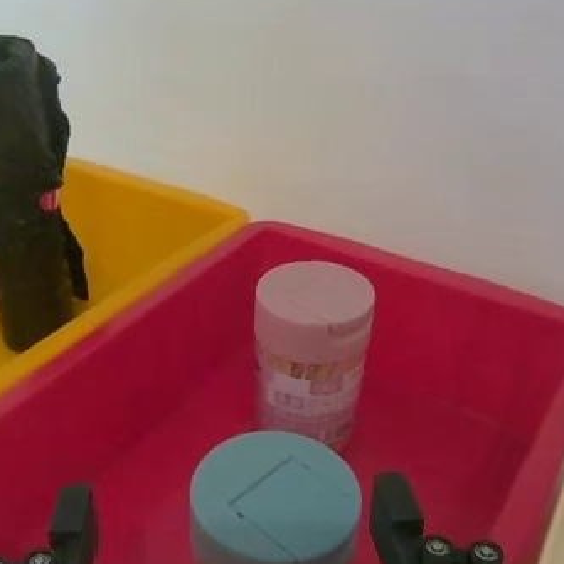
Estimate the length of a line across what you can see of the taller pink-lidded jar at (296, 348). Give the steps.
True size ~ 4.4 cm
Edge pixels: (257, 342), (363, 359)
Size in the image = sqrt((363 - 257)**2 + (359 - 342)**2) = 107 px
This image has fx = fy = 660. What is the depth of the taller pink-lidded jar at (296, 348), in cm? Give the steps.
Depth = focal length * true size / size in the image = 660 * 4.4 / 107 = 27.1 cm
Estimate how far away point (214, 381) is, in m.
0.351
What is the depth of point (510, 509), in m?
0.199
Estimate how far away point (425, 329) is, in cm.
31.7
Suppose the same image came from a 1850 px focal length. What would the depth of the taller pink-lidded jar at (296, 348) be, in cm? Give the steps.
Depth = focal length * true size / size in the image = 1850 * 4.4 / 107 = 76.1 cm
